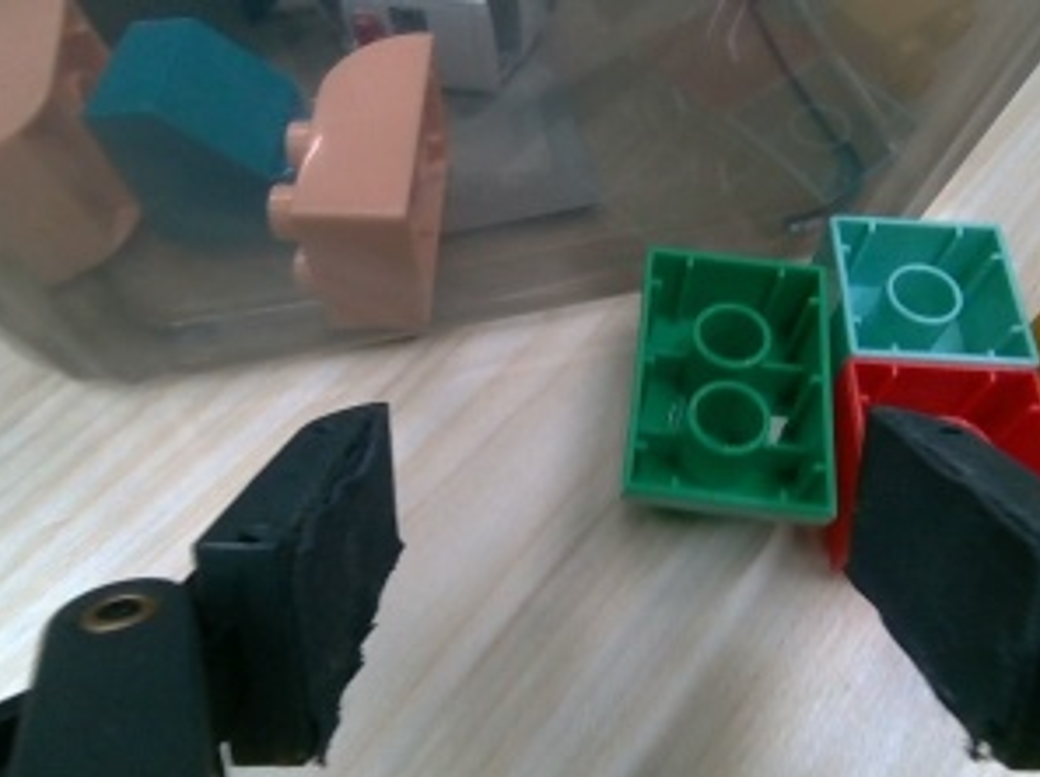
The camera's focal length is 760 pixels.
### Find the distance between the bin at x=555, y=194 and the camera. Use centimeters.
12.7 cm.

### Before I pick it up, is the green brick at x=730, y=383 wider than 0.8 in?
Yes.

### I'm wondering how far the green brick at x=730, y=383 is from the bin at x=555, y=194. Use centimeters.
4.3 cm.

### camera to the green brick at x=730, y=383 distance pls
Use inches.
4.9 in.

